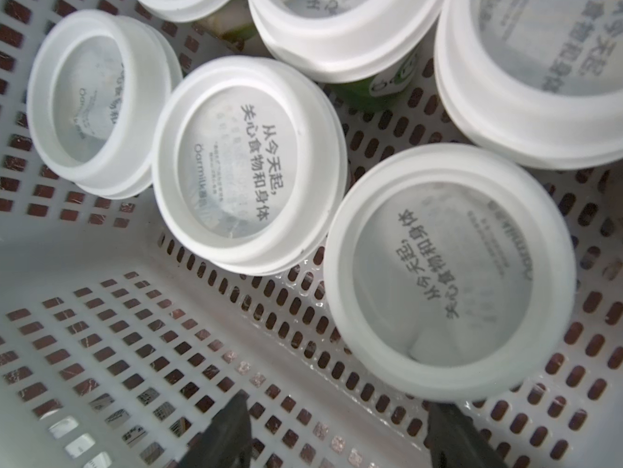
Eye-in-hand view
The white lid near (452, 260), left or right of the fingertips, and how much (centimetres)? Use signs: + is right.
+3.3
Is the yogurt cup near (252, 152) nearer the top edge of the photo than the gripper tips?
yes
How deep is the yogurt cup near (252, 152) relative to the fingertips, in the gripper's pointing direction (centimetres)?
5.0
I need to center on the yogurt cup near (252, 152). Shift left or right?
left
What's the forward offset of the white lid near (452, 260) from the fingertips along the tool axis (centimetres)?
1.7
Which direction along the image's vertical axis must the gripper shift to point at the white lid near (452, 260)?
up
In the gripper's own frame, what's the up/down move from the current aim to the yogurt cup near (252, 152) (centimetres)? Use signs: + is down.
-6.1
